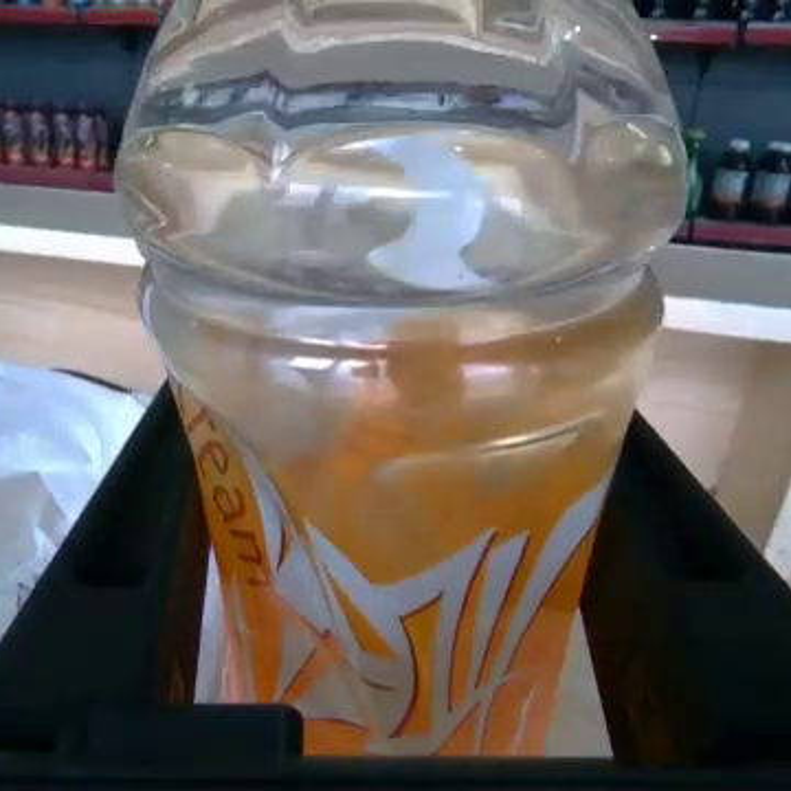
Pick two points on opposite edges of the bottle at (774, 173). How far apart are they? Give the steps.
True size: about 19.6 cm
Opposite edges: (763, 220), (782, 141)
Size in the image = sqrt((782 - 763)^2 + (220 - 141)^2) = 81 px
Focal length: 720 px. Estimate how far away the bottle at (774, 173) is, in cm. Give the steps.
Depth = focal length * true size / size in the image = 720 * 19.6 / 81 = 174.2 cm
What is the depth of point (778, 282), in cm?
42.8
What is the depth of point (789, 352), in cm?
48.6
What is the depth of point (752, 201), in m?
1.647
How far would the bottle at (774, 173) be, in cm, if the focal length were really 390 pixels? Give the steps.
Depth = focal length * true size / size in the image = 390 * 19.6 / 81 = 94.4 cm
